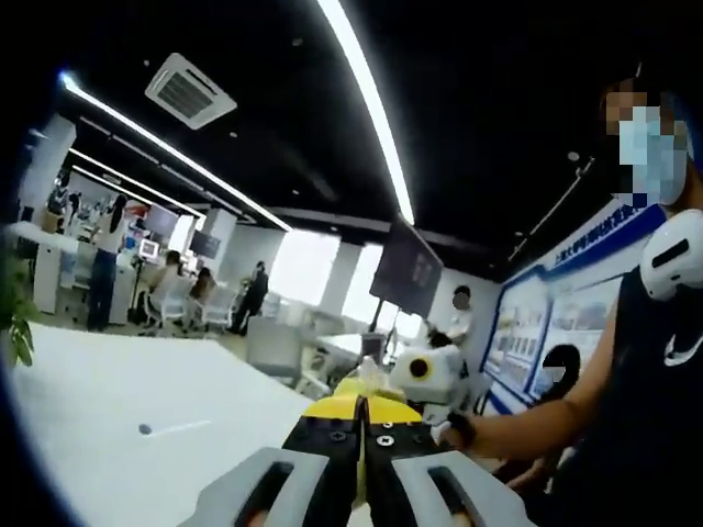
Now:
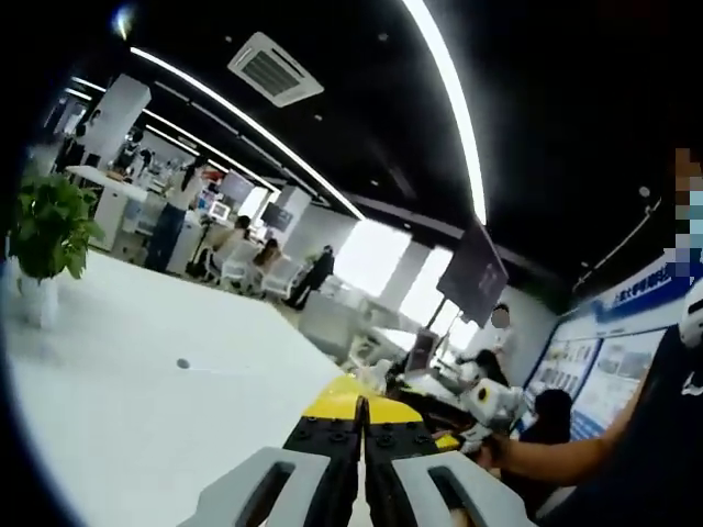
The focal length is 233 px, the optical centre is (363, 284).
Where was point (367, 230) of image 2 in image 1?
[295, 240]
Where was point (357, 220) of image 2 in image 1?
[284, 232]
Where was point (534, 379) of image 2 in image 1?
[492, 350]
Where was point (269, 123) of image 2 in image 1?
[187, 147]
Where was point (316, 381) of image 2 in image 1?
[278, 410]
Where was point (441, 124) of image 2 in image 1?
[356, 124]
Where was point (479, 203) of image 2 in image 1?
[402, 195]
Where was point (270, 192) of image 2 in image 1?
[196, 219]
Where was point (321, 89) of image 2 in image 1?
[234, 105]
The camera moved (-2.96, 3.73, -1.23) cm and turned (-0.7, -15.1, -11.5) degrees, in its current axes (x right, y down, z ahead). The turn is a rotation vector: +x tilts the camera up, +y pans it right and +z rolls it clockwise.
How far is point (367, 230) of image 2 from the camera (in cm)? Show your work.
In image 1: (295, 240)
Lens distortion: small
Without the rotation = (295, 240) rotated by (0.7, 15.1, 11.5) degrees = (368, 232)
Shift in y = 232 - 230 = 2 px, too small to triangulate
Depth ≈ 552.2 cm
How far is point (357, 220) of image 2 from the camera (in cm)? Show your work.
In image 1: (284, 232)
Lens distortion: small
Without the rotation = (284, 232) rotated by (0.7, 15.1, 11.5) degrees = (359, 223)
Shift in y = 223 - 220 = 3 px, too small to triangulate
Depth ≈ 560.9 cm
